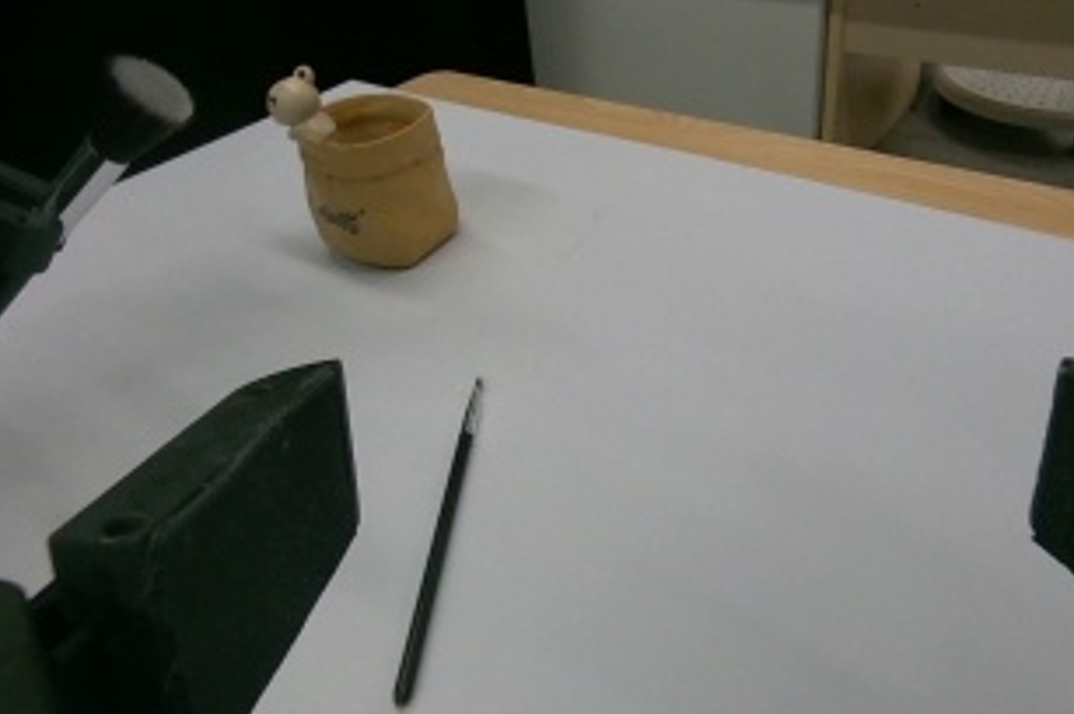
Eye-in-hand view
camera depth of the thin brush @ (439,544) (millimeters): 274
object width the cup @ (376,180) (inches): 3
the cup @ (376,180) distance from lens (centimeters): 40
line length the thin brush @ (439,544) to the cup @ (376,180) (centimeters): 21
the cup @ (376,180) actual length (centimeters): 10
